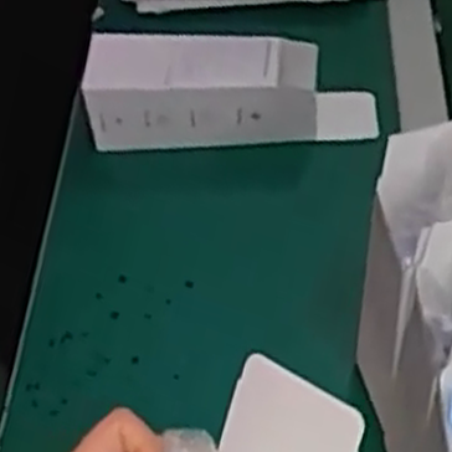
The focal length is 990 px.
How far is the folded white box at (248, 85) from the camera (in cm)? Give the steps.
Edge pixels: (81, 94), (372, 94)
Actual size ~ 25.2 cm
Size in pixels = 372 - 81 = 291 px
Distance = focal length * actual size / size in pixels = 990 * 25.2 / 291 = 85.7 cm
